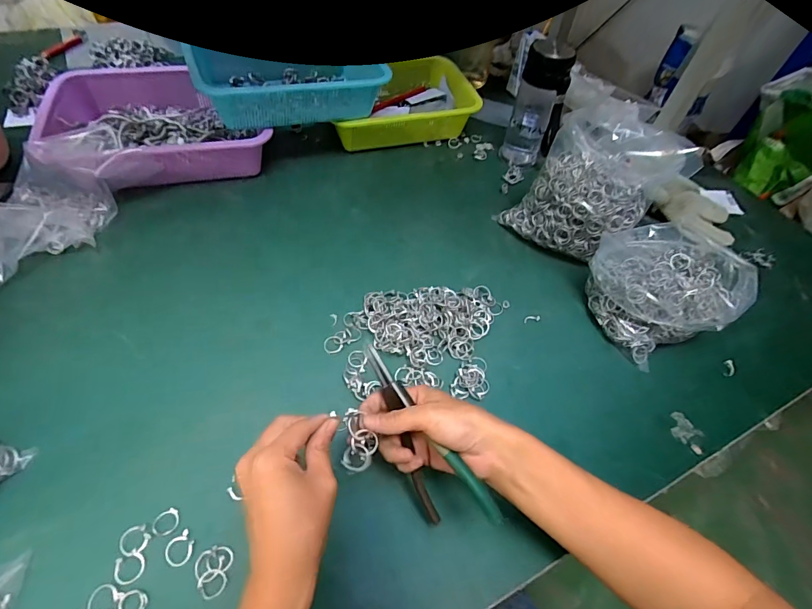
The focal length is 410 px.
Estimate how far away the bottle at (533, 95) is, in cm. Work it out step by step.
Edges: (556, 41), (521, 167)
Physical size ~ 20.9 cm
Size in pixels = sqrt((556 - 521)**2 + (167 - 41)**2) = 131 px
Depth = focal length * physical size / size in pixels = 410 * 20.9 / 131 = 65.4 cm
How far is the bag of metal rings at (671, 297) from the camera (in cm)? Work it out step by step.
Edges: (607, 337), (747, 260)
Physical size ~ 19.8 cm
Size in pixels = sqrt((747 - 607)**2 + (337 - 260)**2) = 160 px
Depth = focal length * physical size / size in pixels = 410 * 19.8 / 160 = 50.7 cm
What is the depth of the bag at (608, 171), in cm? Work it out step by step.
Edges: (635, 105), (535, 245)
Physical size ~ 23.7 cm
Size in pixels = sqrt((635 - 535)**2 + (245 - 105)**2) = 172 px
Depth = focal length * physical size / size in pixels = 410 * 23.7 / 172 = 56.5 cm
